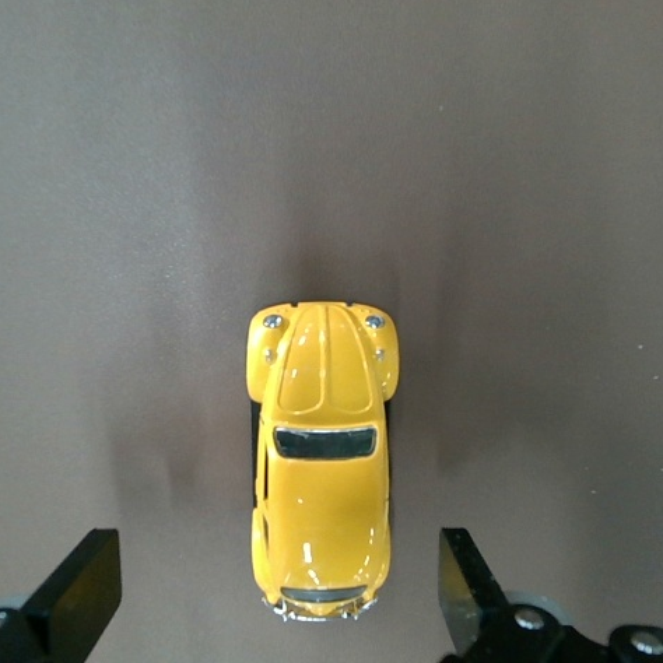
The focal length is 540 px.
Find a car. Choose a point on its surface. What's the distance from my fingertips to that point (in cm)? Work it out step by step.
Where the fingertips would meet: pixel (280, 538), depth ~ 16.4 cm
Car: pixel (322, 455), depth ~ 15.3 cm
Ahead = object depth - fingertip depth = 15.3 - 16.4 = -1.1 cm
Right of the fingertips ~ 1.2 cm
Down from the fingertips ~ -2.8 cm
Straight-line distance = sqrt(ahead**2 + right**2 + down**2) = sqrt((-1.1)**2 + 1.2**2 + (-2.8)**2) = 3.2 cm
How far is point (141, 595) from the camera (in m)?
0.19
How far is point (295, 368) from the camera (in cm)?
15.7
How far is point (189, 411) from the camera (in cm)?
18.1
